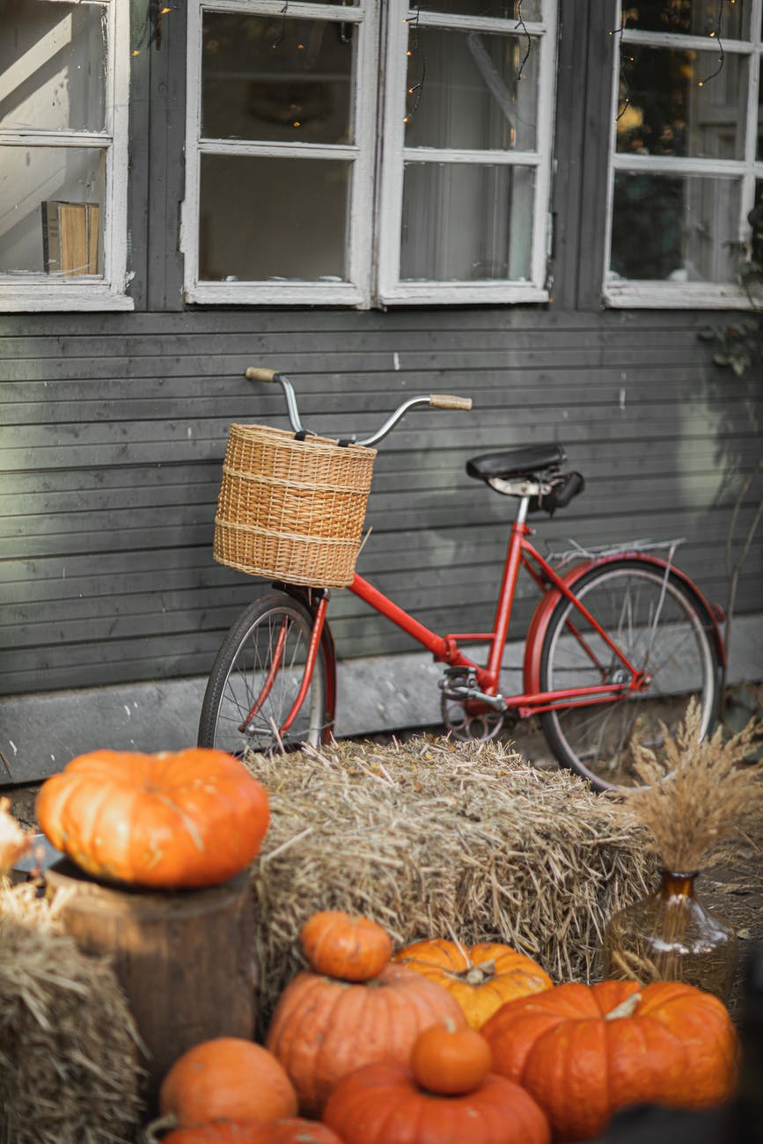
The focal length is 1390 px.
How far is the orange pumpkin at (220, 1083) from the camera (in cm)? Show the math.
Endpoints: (159, 1101), (294, 1091)
Physical size ≈ 26.1 cm
Apparent size = √((294 − 159)² + (1101 − 1091)²) = 135 px
Distance = focal length × physical size / apparent size = 1390 × 26.1 / 135 = 268.7 cm
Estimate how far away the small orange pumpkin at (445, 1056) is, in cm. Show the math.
Endpoints: (408, 1062), (491, 1061)
Physical size ≈ 15.7 cm
Apparent size = √((491 − 408)² + (1062 − 1061)²) = 83 px
Distance = focal length × physical size / apparent size = 1390 × 15.7 / 83 = 262.9 cm
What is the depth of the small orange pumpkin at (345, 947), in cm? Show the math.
Endpoints: (301, 947), (392, 947)
Physical size ≈ 19.3 cm
Apparent size = 392 − 301 = 91 px
Distance = focal length × physical size / apparent size = 1390 × 19.3 / 91 = 294.8 cm
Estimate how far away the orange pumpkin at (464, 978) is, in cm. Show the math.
Endpoints: (394, 958), (552, 985)
Physical size ≈ 37.1 cm
Apparent size = √((552 − 394)² + (985 − 958)²) = 160 px
Distance = focal length × physical size / apparent size = 1390 × 37.1 / 160 = 322.3 cm
